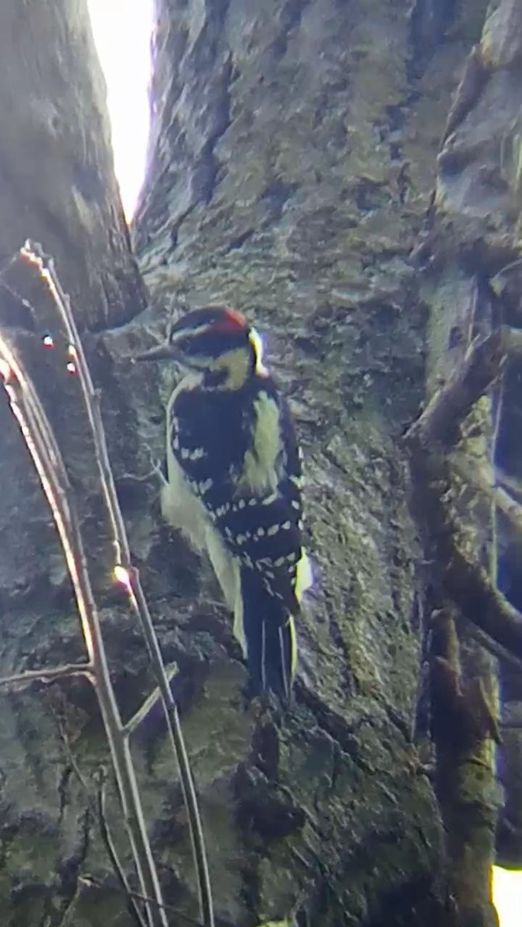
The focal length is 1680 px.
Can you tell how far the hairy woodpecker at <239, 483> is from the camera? 86.5 cm
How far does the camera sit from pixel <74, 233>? 87.8 cm
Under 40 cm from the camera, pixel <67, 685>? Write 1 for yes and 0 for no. 0
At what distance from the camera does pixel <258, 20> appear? 99.1 cm
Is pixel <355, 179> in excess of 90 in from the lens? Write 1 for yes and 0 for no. 0
